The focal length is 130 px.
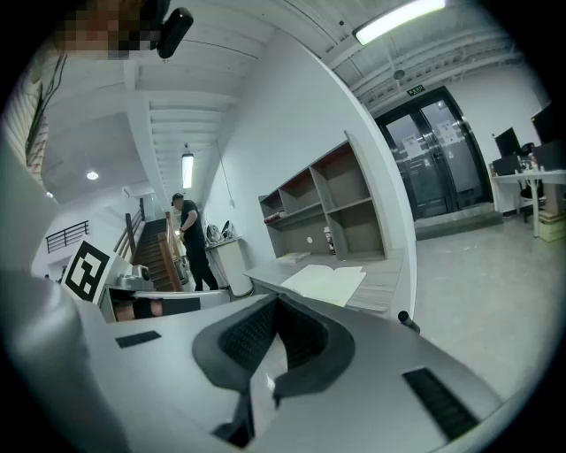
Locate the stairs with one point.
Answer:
(155, 256)

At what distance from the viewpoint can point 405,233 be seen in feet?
1.652

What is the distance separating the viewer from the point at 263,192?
1327 mm

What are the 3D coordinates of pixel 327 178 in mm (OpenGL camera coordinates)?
(279, 300, -744)

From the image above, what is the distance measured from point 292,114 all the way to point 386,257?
1.092 m

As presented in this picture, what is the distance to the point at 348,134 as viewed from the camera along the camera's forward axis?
1.583 ft

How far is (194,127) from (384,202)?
2.600 meters

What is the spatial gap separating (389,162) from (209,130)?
2516 millimetres

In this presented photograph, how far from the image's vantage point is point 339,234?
71.3 cm

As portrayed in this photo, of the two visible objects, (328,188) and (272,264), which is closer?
(328,188)

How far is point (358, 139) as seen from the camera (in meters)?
0.560

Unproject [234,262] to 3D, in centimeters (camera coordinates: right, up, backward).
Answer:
(-63.0, -46.3, -174.2)

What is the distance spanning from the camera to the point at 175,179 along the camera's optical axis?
262.7 centimetres

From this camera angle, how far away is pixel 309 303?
3.65 inches

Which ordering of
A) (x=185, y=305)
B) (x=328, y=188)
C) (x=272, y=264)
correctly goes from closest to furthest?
1. (x=185, y=305)
2. (x=328, y=188)
3. (x=272, y=264)

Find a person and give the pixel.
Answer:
(187, 239)

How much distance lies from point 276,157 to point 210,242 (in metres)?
1.431

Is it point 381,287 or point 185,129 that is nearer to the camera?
point 381,287

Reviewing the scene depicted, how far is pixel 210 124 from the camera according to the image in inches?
65.57
